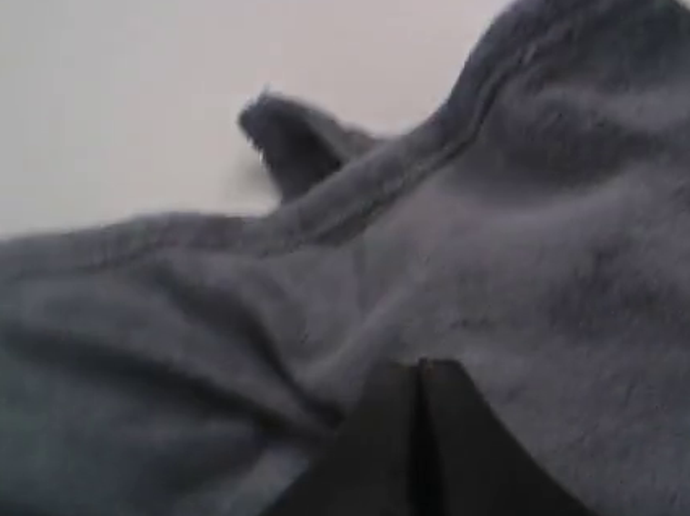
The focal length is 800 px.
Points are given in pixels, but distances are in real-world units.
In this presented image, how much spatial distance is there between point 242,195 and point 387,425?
26.8 cm

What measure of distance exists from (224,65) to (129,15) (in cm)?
6.5

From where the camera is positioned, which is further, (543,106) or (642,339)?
(543,106)

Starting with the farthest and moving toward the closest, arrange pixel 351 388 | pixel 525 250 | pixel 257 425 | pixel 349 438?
pixel 257 425 > pixel 351 388 > pixel 525 250 > pixel 349 438

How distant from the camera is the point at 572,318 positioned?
0.197 m

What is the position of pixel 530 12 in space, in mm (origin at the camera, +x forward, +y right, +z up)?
(225, 53, 71)

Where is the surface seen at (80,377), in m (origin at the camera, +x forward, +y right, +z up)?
(0.324, -0.102, -0.046)

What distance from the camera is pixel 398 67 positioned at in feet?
1.175

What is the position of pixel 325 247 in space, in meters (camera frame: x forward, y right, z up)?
(0.287, -0.007, 0.004)

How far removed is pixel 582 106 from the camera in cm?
21.7

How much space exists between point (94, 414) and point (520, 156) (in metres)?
0.188

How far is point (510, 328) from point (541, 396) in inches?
0.78

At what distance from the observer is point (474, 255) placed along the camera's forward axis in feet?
0.728

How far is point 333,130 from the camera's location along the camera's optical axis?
0.297 metres

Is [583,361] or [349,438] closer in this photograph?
[349,438]

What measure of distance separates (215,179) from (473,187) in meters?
0.147

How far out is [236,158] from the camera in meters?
0.365

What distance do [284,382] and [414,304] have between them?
0.081 m

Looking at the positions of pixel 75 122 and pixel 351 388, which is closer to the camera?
pixel 351 388

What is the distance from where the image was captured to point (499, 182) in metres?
0.246

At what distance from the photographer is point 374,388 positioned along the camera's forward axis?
0.112 meters

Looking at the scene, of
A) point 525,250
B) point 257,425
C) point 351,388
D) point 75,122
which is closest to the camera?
point 525,250

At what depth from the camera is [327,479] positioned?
0.281 ft
